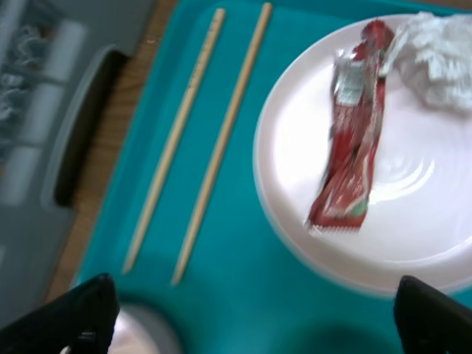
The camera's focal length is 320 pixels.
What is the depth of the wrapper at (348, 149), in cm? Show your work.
Physical size ≈ 13.5 cm
Edge pixels: (335, 229), (371, 23)
Apparent size = √((371 - 335)² + (229 - 23)²) = 209 px
Depth = focal length · physical size / apparent size = 320 · 13.5 / 209 = 20.7 cm
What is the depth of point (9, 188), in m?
0.24
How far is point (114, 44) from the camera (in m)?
0.28
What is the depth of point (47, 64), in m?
0.23
